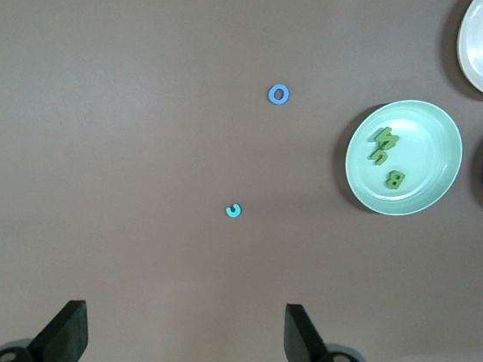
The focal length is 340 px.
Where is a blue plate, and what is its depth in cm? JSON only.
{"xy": [416, 172], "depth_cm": 59.6}
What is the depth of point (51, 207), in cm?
62.4
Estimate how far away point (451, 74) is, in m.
0.563
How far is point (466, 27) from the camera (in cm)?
53.3
